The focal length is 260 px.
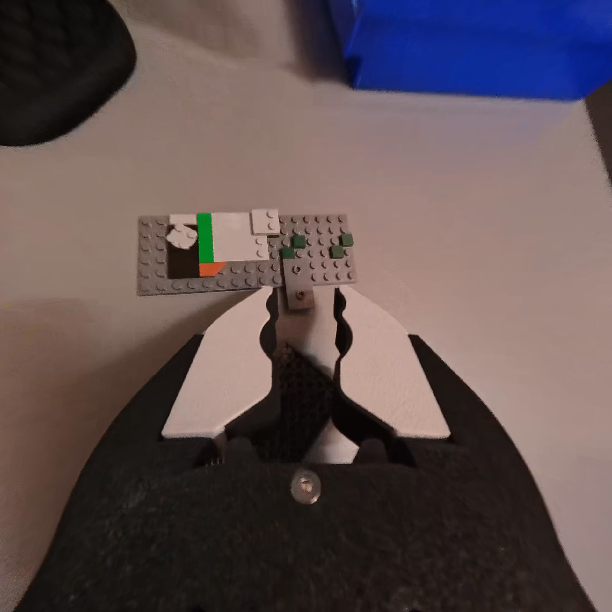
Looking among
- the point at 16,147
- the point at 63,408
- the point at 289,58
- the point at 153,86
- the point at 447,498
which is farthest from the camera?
the point at 289,58

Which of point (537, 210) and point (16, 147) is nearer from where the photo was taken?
point (16, 147)

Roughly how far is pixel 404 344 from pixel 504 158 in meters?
0.248

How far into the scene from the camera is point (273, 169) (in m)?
0.179

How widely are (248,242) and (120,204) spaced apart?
0.252ft

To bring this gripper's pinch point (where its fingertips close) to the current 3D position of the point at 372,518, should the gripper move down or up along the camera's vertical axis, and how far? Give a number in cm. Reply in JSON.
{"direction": "down", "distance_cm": 4.6}

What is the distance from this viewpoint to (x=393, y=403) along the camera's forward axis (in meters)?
0.070

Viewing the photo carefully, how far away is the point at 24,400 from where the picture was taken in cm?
12.2

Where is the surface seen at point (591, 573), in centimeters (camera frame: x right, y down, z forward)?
(17.6, 16.5, 15.8)

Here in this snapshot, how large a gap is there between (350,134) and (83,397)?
24.1cm

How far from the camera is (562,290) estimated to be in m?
0.207

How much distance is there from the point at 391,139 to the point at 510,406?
21.7 cm

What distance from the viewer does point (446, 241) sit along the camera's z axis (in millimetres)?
195

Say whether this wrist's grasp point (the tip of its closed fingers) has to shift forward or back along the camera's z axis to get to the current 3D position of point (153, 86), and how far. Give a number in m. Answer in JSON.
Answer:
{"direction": "forward", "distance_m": 0.031}

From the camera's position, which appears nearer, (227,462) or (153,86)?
(227,462)

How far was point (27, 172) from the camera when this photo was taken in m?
0.145

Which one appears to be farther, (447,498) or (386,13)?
(386,13)

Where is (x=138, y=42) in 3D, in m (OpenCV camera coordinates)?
(-0.118, -0.184, 0.180)

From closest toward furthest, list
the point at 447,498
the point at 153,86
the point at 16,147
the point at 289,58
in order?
the point at 447,498 < the point at 16,147 < the point at 153,86 < the point at 289,58

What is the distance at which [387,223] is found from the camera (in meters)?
0.188

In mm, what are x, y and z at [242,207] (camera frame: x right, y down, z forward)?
(-42, -64, 168)

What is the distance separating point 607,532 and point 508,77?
0.352 m

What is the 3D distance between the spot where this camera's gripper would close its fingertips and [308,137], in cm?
12.6

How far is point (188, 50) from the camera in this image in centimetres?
18.7

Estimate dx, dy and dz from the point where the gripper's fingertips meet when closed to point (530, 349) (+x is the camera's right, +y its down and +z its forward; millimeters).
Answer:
(164, 40, 43)

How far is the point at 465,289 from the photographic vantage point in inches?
7.41

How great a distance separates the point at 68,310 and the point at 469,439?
18.1 cm
